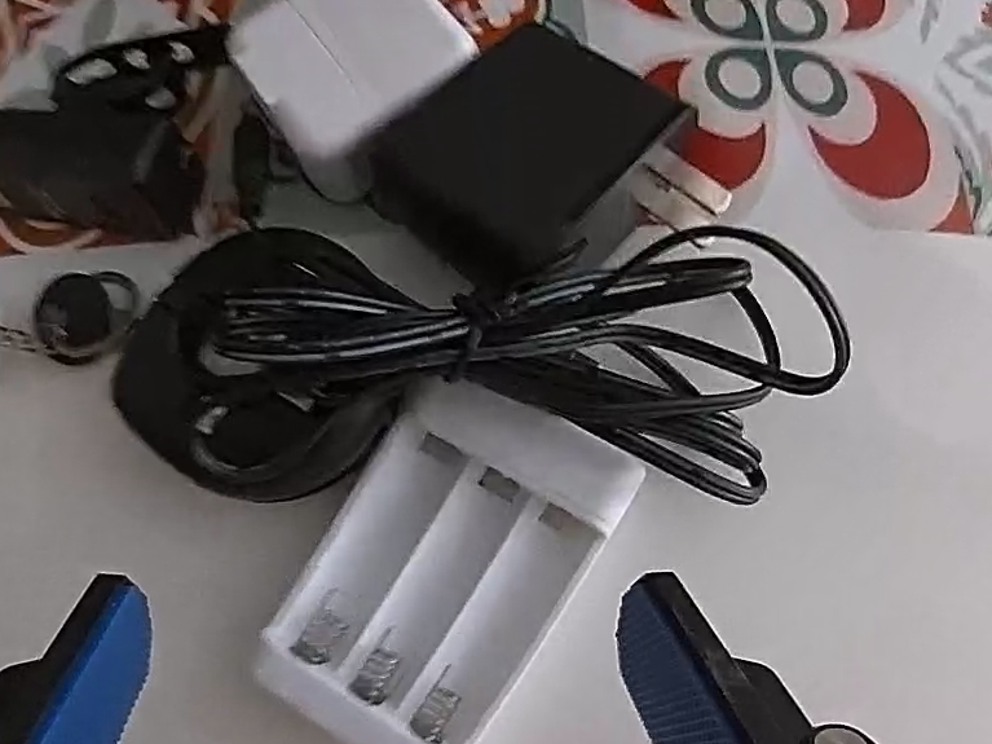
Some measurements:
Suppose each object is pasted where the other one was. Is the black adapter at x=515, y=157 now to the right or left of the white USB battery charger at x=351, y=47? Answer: Left.
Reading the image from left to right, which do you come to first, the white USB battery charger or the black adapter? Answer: The white USB battery charger.
